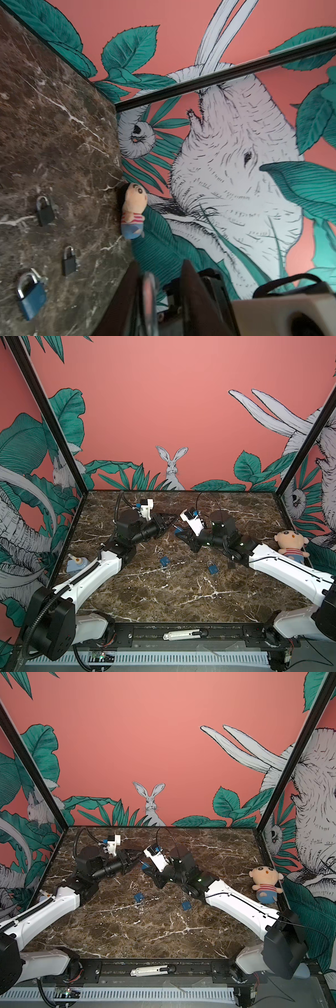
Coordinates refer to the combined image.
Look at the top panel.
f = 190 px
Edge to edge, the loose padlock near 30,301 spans 0.045 m.
